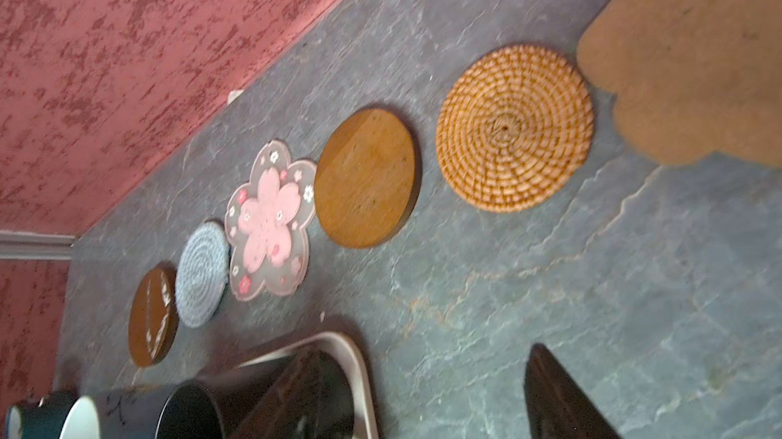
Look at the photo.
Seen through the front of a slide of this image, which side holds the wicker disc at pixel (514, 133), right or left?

right

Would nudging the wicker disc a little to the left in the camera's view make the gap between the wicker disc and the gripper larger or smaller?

smaller

